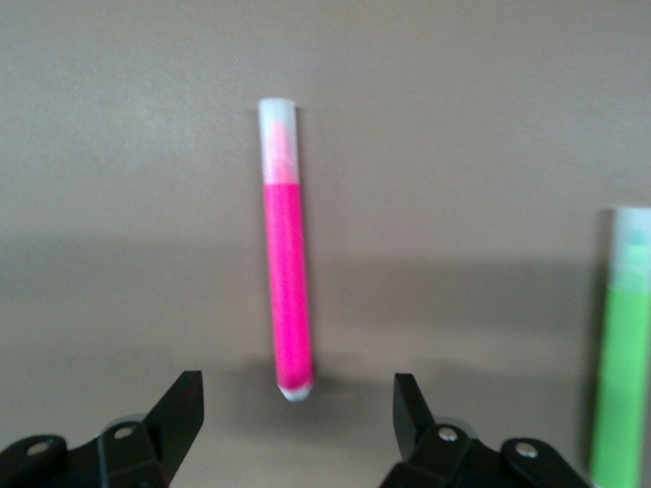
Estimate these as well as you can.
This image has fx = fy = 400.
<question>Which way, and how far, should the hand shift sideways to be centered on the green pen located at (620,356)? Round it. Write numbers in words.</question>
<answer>fourteen centimetres right</answer>
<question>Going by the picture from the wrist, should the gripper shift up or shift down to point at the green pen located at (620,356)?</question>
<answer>up</answer>
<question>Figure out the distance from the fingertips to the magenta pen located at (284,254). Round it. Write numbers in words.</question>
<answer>six centimetres</answer>
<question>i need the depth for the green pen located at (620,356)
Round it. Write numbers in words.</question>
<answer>seventeen centimetres</answer>
